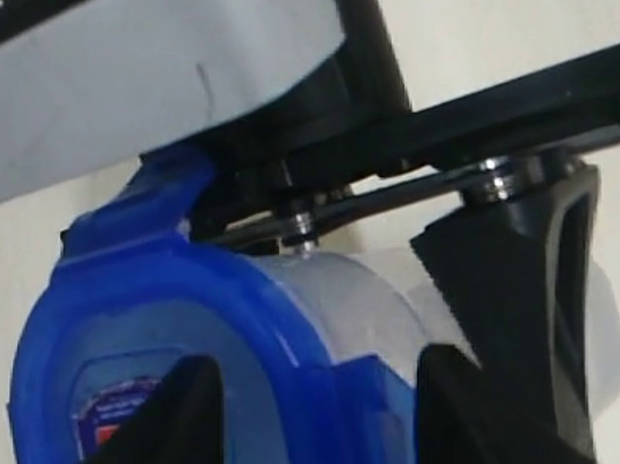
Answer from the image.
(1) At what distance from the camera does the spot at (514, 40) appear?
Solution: roughly 27.9cm
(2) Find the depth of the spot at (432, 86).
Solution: roughly 27.7cm
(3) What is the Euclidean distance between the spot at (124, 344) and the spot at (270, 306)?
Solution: roughly 2.8cm
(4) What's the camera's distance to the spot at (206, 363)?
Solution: roughly 11.0cm
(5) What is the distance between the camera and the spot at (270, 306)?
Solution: roughly 12.0cm
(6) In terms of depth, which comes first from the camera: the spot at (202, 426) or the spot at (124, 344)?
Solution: the spot at (202, 426)
